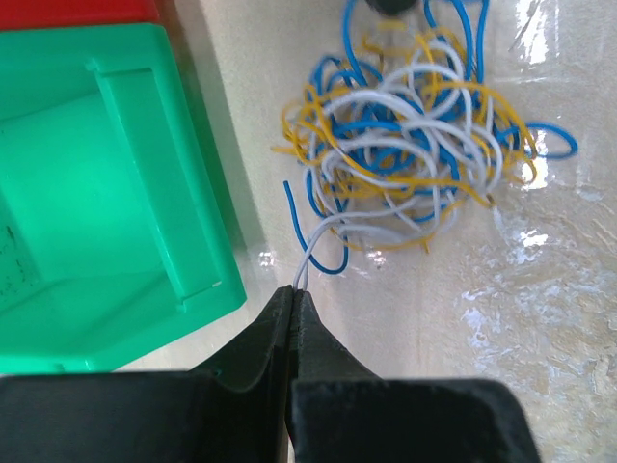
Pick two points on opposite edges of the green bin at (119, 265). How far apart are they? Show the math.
Actual size ~ 12.6 cm
Opposite edges: (122, 25), (122, 365)
Size in pixels = 365 - 25 = 340 px
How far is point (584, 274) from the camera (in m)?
0.152
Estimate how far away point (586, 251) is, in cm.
14.9
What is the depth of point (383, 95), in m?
0.127
